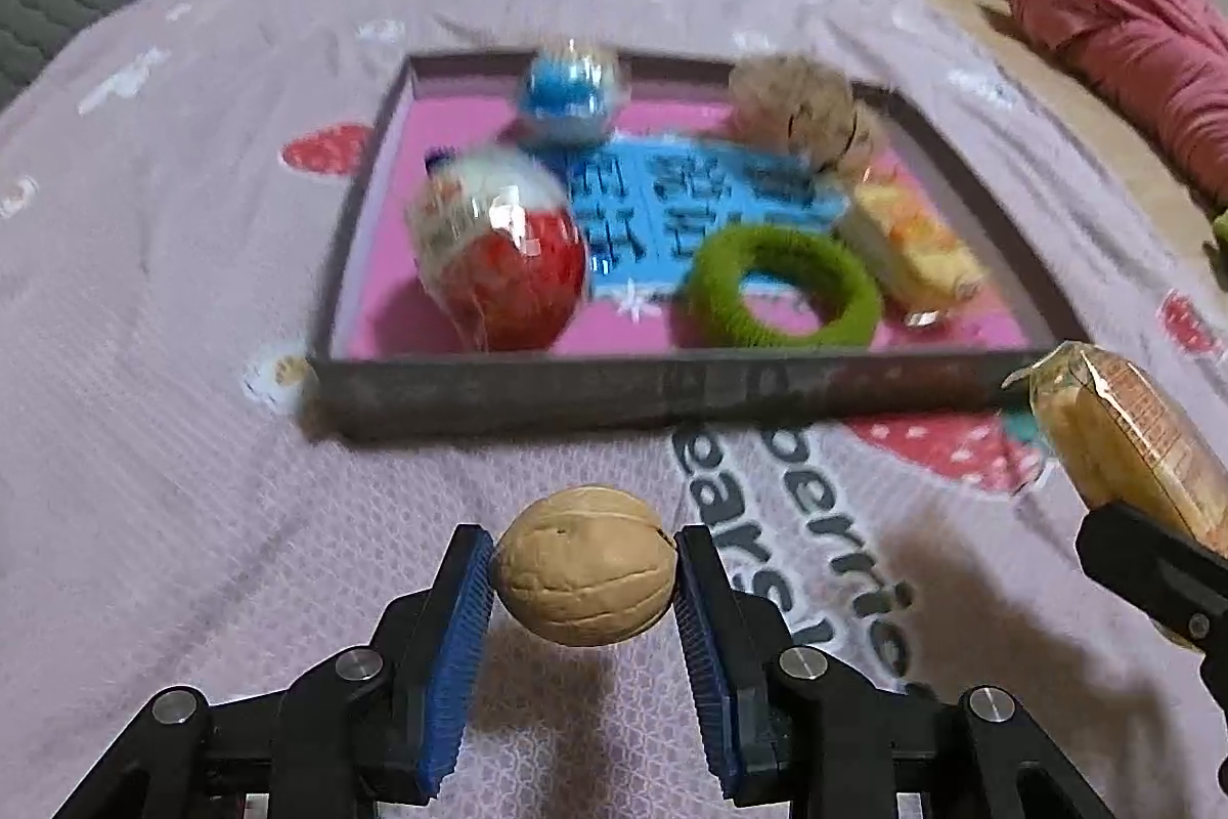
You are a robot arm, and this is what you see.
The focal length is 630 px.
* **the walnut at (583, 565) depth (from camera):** 4.1 in
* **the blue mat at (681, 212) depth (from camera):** 10.9 in
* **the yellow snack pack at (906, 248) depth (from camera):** 9.2 in
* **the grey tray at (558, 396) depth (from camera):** 7.5 in
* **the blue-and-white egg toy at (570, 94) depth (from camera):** 10.7 in
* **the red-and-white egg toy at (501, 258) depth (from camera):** 6.8 in
